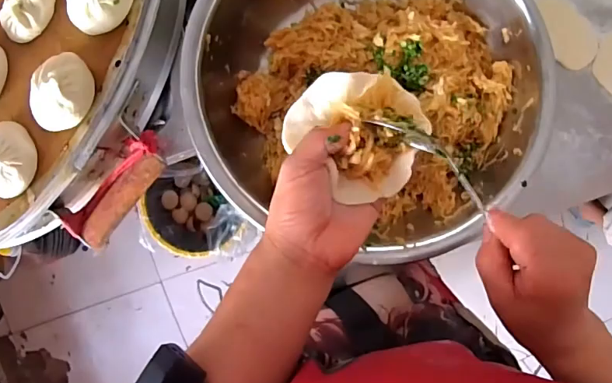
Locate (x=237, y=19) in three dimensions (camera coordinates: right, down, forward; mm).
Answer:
(-74, -174, 463)

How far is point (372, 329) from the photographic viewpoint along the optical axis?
1.400 feet

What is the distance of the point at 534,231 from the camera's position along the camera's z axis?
10.54 inches

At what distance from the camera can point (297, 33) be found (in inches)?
19.57

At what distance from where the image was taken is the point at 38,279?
4.402 ft

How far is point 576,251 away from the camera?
0.913ft

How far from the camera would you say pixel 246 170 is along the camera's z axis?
483 mm

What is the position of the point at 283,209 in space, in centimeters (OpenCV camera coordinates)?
(-1.5, 1.2, 32.5)

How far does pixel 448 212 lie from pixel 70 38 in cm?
42.3

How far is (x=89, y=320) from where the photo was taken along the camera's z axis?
140.1 cm

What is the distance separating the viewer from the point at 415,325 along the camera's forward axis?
44.5cm

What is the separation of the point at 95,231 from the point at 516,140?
1.433 ft

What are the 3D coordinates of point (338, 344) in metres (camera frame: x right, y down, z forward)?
(0.028, 0.140, 0.424)

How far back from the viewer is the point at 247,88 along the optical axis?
1.560ft

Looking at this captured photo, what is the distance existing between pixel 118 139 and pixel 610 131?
1.989 ft
